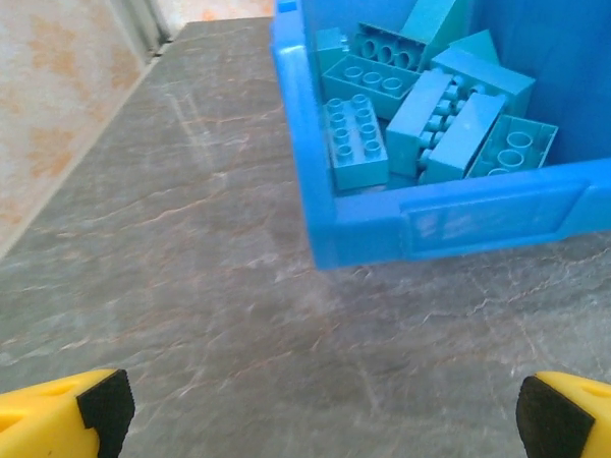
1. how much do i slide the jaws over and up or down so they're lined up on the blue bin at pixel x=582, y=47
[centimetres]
Right 12.3 cm and up 7.3 cm.
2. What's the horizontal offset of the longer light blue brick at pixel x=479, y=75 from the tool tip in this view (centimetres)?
Right 9.1 cm.
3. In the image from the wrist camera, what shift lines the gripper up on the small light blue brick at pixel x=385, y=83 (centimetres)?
Right 3.8 cm and up 5.1 cm.
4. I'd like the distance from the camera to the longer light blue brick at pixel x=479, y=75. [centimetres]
Approximately 24.0 cm.
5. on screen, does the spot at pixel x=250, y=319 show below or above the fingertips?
Above.
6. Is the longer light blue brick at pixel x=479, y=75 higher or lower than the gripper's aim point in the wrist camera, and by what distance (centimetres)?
Up 5.8 cm.
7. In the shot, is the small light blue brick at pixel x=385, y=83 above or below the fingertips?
Above.
